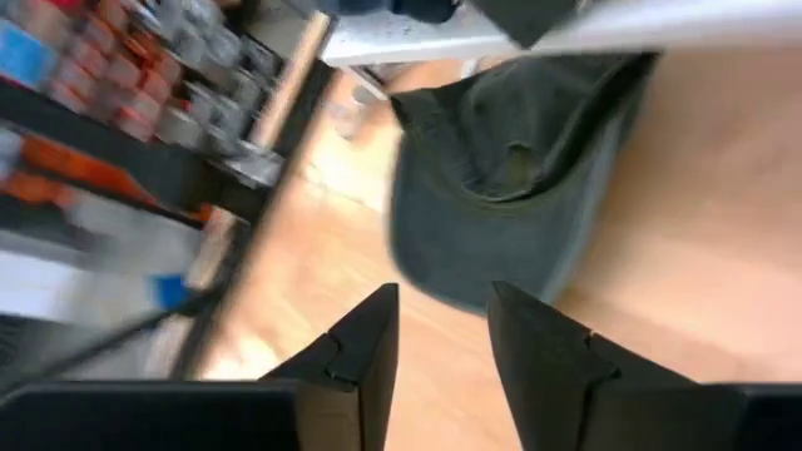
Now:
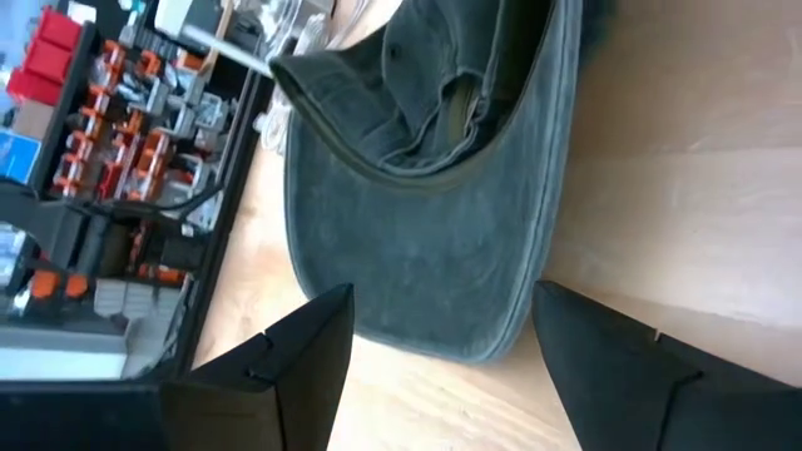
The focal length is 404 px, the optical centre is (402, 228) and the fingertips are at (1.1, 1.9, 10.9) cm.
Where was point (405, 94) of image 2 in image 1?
[481, 140]
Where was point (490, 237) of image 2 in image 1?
[531, 253]
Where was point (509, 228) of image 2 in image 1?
[547, 255]
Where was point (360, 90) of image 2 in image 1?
[446, 125]
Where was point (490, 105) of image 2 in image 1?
[547, 175]
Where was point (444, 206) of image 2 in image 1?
[500, 225]
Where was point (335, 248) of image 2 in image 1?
[418, 238]
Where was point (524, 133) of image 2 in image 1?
[568, 202]
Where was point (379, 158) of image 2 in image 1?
[460, 182]
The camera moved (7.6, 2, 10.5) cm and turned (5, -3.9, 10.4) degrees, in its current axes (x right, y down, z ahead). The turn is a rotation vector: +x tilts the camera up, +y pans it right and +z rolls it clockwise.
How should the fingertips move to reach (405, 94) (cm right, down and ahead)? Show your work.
Same point in image 1: (481, 140)
Lens distortion: small
Corrected for the turn = (481, 140) rotated by (-5, 3.9, -10.4) degrees = (494, 160)
Parallax in x = 494 - 405 = 89 px
Pixels from centre = 494 - 402 = 92 px
Depth = (focal length * move right - pixels from centre * move ahead) / parallax = (404 * 7.6 - 92 * 10.5) / 89 = (3070.4 - 966) / 89 = 2104.4 / 89 = 23.6 cm
Right of the camera = (x - centre x) * depth / focal length = (405 - 402) * 23.6 / 404 = 0.2 cm
Down from the camera = (y - centre y) * depth / focal length = (94 - 228) * 23.6 / 404 = -7.8 cm
Offset = (right, down, depth) - fingertips = (0.2, -7.8, 23.6) - (1.1, 1.9, 10.9) = (-0.9, -9.7, 12.7) cm
Between the fingers? no
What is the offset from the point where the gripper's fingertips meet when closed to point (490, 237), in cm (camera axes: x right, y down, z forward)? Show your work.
Same point in image 1: (531, 253)
Lens distortion: small
Corrected for the turn = (531, 253) rotated by (-5, 3.9, -10.4) degrees = (569, 262)
Parallax in x = 569 - 490 = 79 px
Pixels from centre = 569 - 402 = 167 px
Depth = (focal length * move right - pixels from centre * move ahead) / parallax = (404 * 7.6 - 167 * 10.5) / 79 = (3070.4 - 1753.5) / 79 = 1316.9 / 79 = 16.7 cm
Right of the camera = (x - centre x) * depth / focal length = (490 - 402) * 16.7 / 404 = 3.6 cm
Down from the camera = (y - centre y) * depth / focal length = (237 - 228) * 16.7 / 404 = 0.4 cm
Offset = (right, down, depth) - fingertips = (3.6, 0.4, 16.7) - (1.1, 1.9, 10.9) = (2.5, -1.5, 5.8) cm
Between the fingers? no
